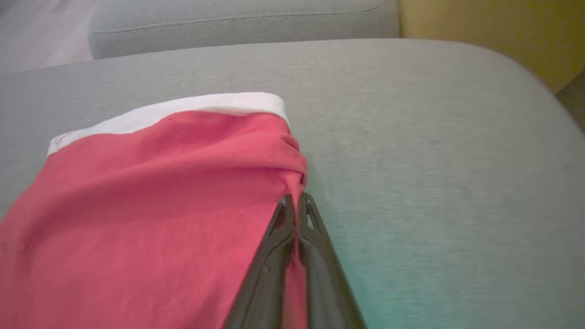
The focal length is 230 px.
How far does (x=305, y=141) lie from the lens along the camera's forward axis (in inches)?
6.91

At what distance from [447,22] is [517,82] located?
0.16 metres

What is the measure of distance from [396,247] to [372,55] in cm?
19.9

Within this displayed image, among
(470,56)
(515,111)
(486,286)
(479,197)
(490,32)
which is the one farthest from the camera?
(490,32)

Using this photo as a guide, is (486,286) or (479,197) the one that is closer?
(486,286)

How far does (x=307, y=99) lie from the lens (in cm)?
20.1

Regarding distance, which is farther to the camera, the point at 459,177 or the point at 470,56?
the point at 470,56

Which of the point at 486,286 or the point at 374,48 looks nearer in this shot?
the point at 486,286

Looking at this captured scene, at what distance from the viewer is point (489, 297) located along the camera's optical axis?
0.12m

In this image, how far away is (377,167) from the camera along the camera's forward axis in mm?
163

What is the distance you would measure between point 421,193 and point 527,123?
0.13 meters

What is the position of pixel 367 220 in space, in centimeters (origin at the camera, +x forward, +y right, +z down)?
(14.5, 4.8, 2.4)

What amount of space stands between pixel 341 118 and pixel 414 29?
31.5cm

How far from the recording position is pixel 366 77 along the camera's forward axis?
0.708 feet

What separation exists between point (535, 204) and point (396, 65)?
166 millimetres

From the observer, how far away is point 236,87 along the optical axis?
218 mm

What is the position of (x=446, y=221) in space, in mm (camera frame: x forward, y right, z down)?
(143, 99, 25)

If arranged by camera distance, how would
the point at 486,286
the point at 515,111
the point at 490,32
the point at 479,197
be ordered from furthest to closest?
the point at 490,32 → the point at 515,111 → the point at 479,197 → the point at 486,286

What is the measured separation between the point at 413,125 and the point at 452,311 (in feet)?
0.44

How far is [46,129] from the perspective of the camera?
0.673 feet

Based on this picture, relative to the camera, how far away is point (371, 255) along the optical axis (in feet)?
0.44

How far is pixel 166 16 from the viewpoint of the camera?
0.36 metres

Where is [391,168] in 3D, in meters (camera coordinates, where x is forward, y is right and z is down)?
(0.162, 0.071, -0.010)
